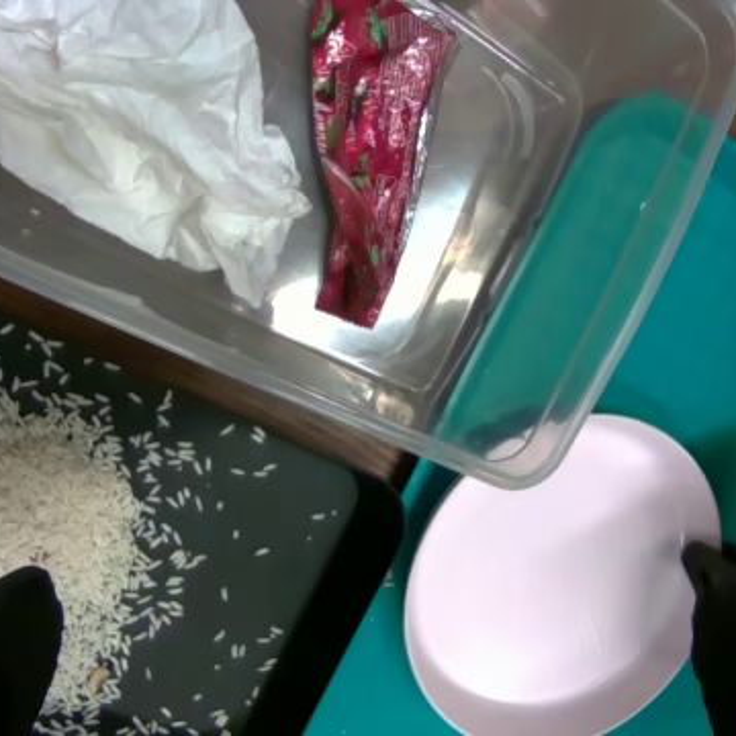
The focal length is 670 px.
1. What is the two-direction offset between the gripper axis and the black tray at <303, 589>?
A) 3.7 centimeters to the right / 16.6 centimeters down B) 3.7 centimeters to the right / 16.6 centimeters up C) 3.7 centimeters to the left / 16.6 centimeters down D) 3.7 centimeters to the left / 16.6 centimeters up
C
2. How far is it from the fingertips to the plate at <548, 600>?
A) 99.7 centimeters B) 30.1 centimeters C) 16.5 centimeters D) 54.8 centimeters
B
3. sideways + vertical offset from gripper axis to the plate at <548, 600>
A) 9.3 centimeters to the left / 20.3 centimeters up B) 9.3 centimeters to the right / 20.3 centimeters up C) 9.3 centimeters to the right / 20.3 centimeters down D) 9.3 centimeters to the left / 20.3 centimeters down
C
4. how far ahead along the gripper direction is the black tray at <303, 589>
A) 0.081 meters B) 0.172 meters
B
